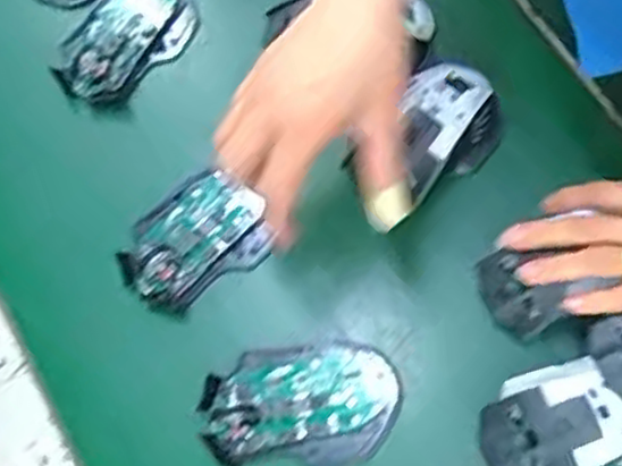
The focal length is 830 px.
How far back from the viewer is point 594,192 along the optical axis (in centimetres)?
48.9

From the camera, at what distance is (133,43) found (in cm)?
59.4

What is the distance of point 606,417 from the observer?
17.46 inches

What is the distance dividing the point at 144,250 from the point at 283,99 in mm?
172

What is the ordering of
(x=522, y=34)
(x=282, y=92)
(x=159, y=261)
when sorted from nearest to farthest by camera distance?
(x=282, y=92)
(x=159, y=261)
(x=522, y=34)

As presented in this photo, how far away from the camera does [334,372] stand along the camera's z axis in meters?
0.501

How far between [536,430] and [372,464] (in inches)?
3.93

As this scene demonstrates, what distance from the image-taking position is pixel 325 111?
0.413m

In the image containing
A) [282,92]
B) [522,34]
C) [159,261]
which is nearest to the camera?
[282,92]

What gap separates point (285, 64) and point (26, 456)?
0.924 ft

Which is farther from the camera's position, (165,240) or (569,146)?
(569,146)

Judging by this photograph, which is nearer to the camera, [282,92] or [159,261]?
[282,92]

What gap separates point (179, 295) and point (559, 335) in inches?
9.38

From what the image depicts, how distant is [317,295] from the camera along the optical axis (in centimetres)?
55.5

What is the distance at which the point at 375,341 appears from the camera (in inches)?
20.17

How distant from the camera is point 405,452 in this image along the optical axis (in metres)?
0.494

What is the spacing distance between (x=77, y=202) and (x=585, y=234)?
1.391 feet

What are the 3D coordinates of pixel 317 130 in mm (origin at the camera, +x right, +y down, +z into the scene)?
(4, -52, 417)

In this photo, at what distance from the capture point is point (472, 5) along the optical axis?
1.903 ft

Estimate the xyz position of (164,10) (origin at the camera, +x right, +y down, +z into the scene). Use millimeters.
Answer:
(-104, -159, 602)

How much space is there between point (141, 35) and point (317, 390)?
282mm

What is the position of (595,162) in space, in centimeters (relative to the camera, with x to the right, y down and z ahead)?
(21.2, -5.2, 59.6)
